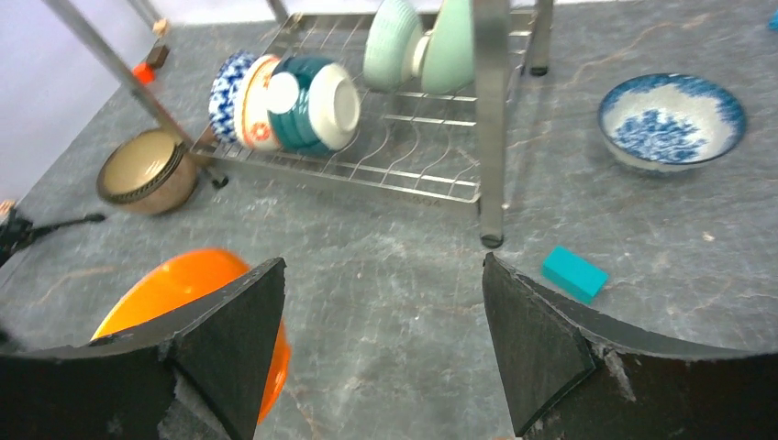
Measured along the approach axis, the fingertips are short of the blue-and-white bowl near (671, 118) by 26.2 cm.
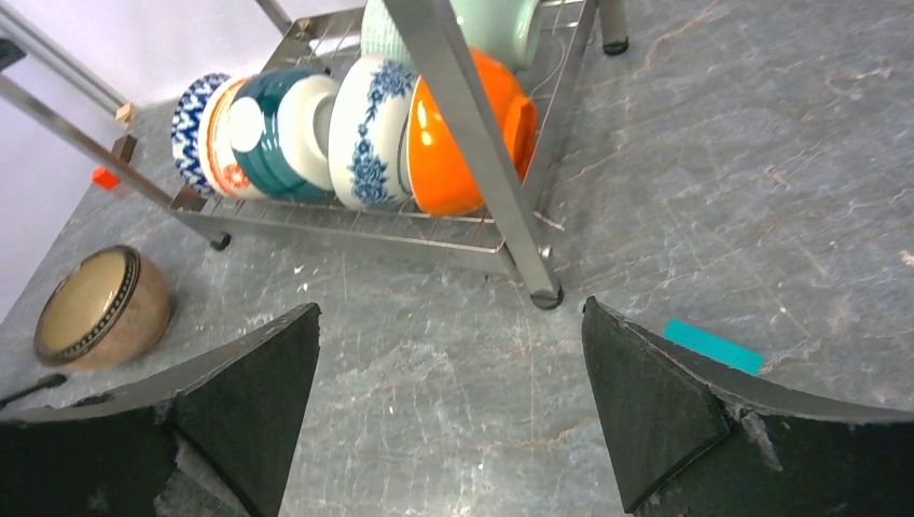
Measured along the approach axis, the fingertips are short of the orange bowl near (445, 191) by 13.5 cm.
